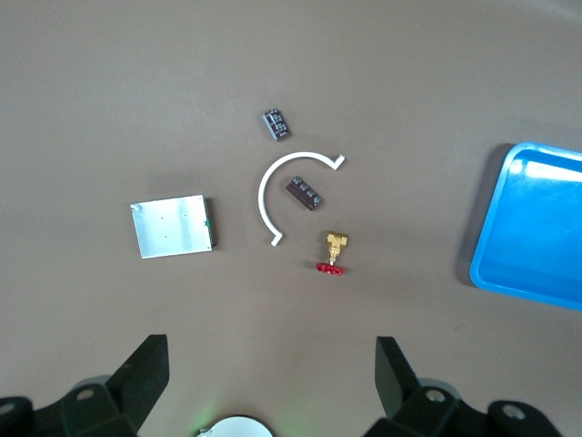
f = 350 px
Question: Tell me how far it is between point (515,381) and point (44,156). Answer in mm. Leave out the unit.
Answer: 993

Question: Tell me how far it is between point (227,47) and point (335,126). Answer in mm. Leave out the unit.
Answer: 226

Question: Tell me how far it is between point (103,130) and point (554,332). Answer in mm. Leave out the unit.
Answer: 921

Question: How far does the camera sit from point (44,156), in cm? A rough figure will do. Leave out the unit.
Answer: 64

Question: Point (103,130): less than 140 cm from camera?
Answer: Yes.

